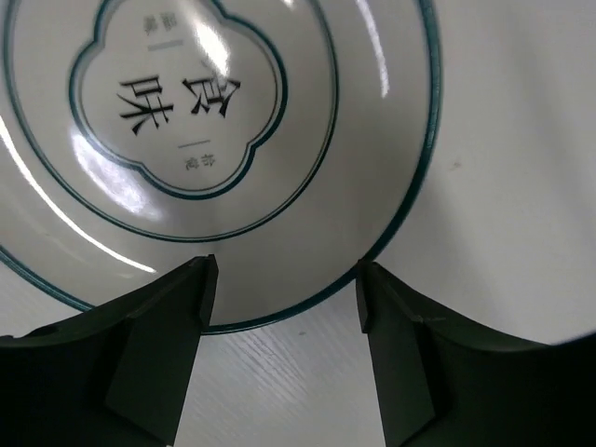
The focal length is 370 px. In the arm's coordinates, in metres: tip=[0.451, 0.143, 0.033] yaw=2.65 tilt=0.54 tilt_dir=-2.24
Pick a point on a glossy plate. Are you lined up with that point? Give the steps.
Glossy plate: pixel (307, 224)
Spot straight below the gripper: (281, 251)
Offset right in the image ~ 0.013 m
Offset up in the image ~ 0.012 m
Image right, in the arm's axes = (cos(yaw), sin(yaw)) = (cos(2.65), sin(2.65)) = (-0.882, 0.472)
Image up, in the arm's axes = (-sin(yaw), cos(yaw)) = (-0.472, -0.882)
Move = offset right * image right + offset up * image up = 0.013 * (-0.882, 0.472) + 0.012 * (-0.472, -0.882) = (-0.017, -0.004) m
Target = tip + move = (0.451, 0.143) + (-0.017, -0.004) = (0.434, 0.139) m
Length of the move = sqrt((-0.017)**2 + (-0.004)**2) = 0.017 m
Lined up (within 0.02 m)? 0.017 < 0.02, so yes
